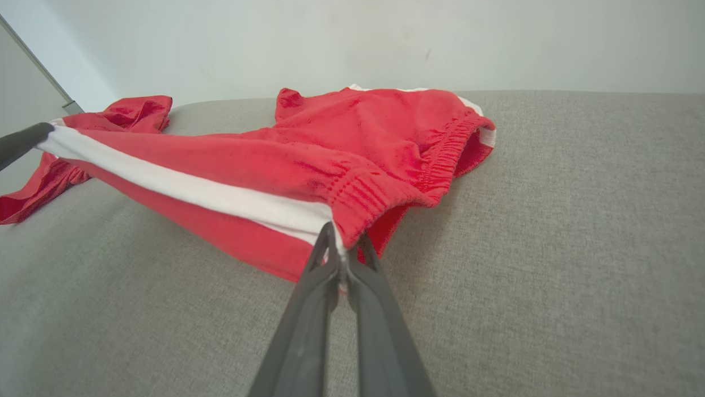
Depth to the surface at (469, 279), please.
15.3 cm
Depth to the surface at (561, 387), please.
10.9 cm
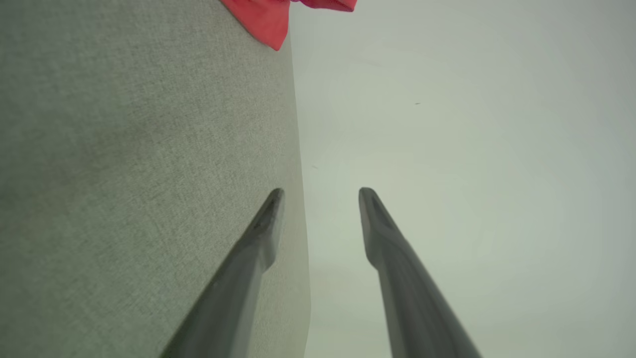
Depth to the surface at (527, 335), please.
78.6 cm
Depth to the surface at (479, 243), please.
67.4 cm
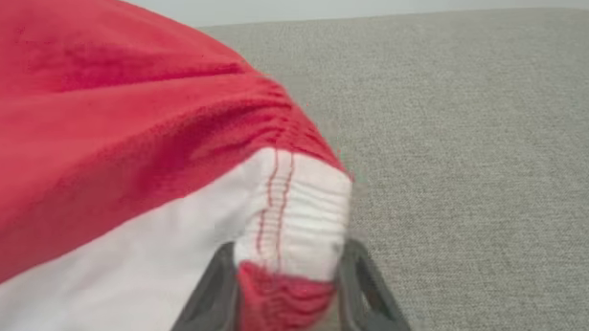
Depth to the surface at (372, 233), please.
18.9 cm
Depth to the surface at (519, 17), please.
39.9 cm
